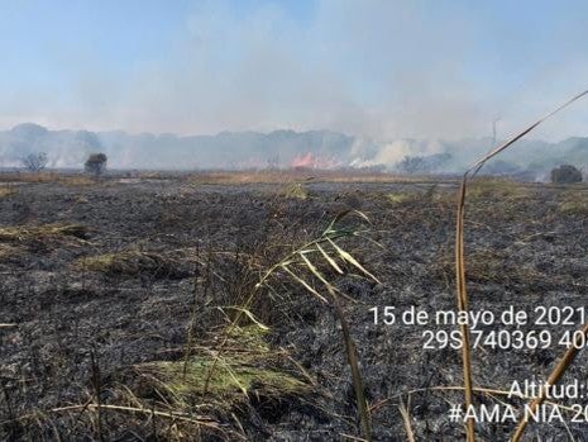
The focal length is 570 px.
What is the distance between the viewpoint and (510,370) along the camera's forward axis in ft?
11.2

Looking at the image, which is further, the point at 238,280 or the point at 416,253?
the point at 416,253

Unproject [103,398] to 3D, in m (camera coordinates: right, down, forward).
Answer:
(-0.91, 0.84, 2.71)

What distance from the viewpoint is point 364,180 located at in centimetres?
4719

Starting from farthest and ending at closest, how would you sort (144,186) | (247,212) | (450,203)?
(144,186), (450,203), (247,212)

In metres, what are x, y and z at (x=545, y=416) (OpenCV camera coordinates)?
(1.17, 0.91, 2.68)

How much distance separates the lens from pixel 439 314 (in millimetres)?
4331

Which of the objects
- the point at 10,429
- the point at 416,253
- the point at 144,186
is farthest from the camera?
the point at 144,186

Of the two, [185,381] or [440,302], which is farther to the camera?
[440,302]

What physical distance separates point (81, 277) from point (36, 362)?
9.58ft

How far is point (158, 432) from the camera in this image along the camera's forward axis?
2399 mm

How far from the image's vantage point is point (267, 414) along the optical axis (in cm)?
277

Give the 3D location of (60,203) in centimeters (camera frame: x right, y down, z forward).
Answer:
(-639, -48, 1560)

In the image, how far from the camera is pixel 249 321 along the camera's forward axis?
4.02 meters

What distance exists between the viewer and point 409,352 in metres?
3.57

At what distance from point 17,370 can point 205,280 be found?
127 cm

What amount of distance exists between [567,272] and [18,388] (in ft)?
18.7

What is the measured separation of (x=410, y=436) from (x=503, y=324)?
3.48 meters

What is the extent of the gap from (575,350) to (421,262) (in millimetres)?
6032

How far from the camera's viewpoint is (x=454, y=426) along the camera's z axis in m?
2.70

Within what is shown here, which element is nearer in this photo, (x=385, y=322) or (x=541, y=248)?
(x=385, y=322)

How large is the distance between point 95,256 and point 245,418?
14.9 feet

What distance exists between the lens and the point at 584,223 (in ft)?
38.7
